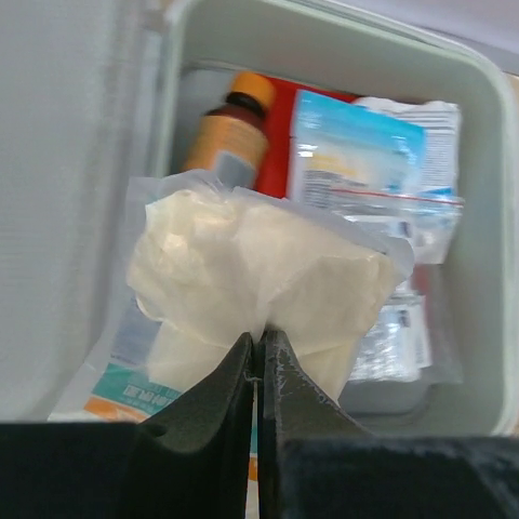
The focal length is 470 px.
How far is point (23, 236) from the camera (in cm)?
20.2
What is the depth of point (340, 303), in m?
0.145
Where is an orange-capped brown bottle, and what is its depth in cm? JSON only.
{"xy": [230, 145], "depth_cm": 27.0}
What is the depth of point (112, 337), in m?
0.193
